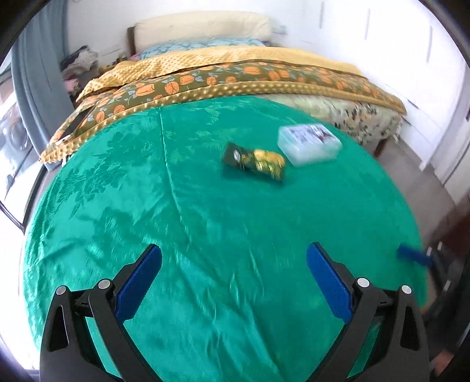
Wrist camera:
Input: What is the longest dimension of the dark green snack packet?
[A] 77 mm
[B] 44 mm
[C] 236 mm
[D] 135 mm
Output: A
Input: Measure the green cloth at 234,305 to the dark green snack packet at 270,163, straight line.
[A] 308 mm
[B] 164 mm
[C] 47 mm
[D] 87 mm
Output: B
